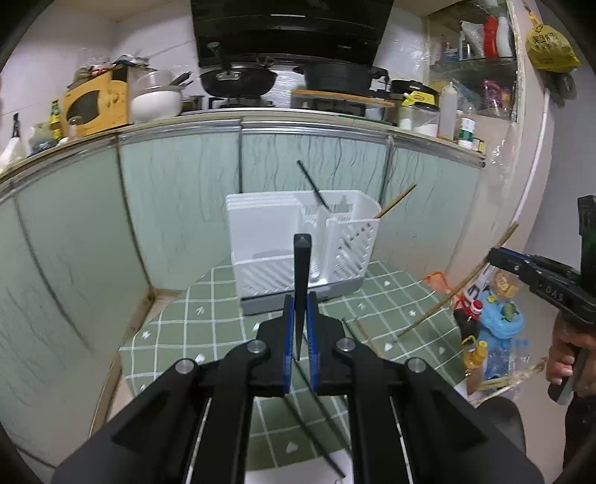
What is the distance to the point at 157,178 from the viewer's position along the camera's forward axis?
0.623 m

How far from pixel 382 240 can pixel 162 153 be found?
797 millimetres

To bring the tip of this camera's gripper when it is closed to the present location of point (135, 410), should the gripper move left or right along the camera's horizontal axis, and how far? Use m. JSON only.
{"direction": "left", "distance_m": 0.047}

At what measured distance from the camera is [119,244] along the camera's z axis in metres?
0.636

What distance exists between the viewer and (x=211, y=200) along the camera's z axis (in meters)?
0.681

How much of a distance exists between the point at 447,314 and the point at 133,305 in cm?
102.6

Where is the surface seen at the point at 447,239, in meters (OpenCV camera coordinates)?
(0.616, -0.028, 0.799)

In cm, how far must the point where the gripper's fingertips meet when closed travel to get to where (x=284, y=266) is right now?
21.7

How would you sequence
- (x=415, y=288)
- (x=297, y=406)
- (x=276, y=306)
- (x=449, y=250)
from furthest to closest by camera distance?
1. (x=449, y=250)
2. (x=415, y=288)
3. (x=276, y=306)
4. (x=297, y=406)

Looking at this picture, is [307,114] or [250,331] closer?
[250,331]

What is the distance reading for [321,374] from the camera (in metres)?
0.067

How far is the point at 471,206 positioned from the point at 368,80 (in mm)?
655

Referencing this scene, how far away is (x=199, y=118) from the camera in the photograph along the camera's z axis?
54.7 centimetres

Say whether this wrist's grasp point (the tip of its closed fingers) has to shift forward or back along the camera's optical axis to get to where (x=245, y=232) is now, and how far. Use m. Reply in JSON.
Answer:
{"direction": "forward", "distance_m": 0.192}

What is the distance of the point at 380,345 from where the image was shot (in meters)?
0.331

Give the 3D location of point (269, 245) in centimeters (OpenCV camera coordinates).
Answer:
(-4.3, -0.2, 33.9)

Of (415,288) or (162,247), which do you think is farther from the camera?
(162,247)

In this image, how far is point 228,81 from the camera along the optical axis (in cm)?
63.7

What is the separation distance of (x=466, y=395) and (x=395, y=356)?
156 millimetres

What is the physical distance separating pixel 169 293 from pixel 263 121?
79.4 centimetres

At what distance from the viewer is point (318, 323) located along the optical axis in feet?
0.301

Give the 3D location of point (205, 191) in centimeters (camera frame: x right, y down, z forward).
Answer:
(-29.2, -17.4, 66.5)

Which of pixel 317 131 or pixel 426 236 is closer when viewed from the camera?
pixel 317 131

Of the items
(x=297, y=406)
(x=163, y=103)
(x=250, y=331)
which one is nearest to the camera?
(x=297, y=406)

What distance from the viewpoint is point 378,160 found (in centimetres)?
64.2

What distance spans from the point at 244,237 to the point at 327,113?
54.8 centimetres

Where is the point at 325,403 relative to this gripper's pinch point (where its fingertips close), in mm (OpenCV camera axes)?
(36, 170, 117)
